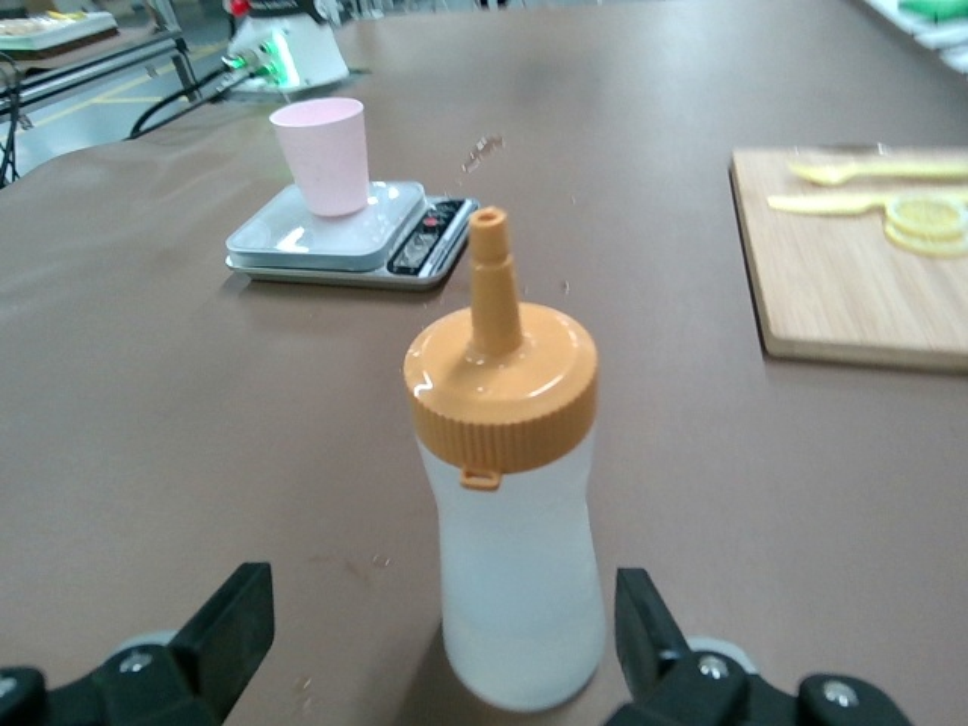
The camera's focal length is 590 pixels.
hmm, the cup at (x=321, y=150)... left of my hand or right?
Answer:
Left.
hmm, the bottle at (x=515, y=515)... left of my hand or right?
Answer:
Right.
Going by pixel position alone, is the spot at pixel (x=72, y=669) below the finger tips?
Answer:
Yes.
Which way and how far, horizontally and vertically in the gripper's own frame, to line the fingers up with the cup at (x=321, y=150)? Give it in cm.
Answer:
11.9 centimetres left, then 19.5 centimetres up.
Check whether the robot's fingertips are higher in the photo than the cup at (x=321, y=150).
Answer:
No.
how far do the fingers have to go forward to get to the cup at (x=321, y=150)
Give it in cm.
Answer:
32.8 centimetres.
